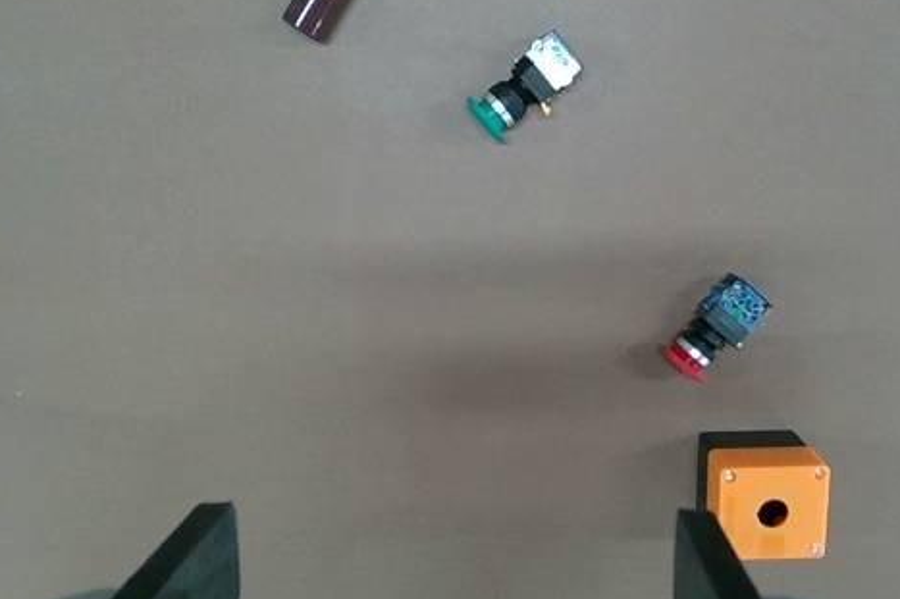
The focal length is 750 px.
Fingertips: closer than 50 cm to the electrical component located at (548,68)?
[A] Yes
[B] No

A

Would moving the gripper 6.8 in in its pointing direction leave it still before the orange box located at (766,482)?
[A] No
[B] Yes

B

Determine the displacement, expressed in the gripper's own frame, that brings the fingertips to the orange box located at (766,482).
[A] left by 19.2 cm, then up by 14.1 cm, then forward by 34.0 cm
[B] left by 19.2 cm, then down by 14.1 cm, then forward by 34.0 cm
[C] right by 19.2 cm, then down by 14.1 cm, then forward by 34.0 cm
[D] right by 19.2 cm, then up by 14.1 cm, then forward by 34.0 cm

C

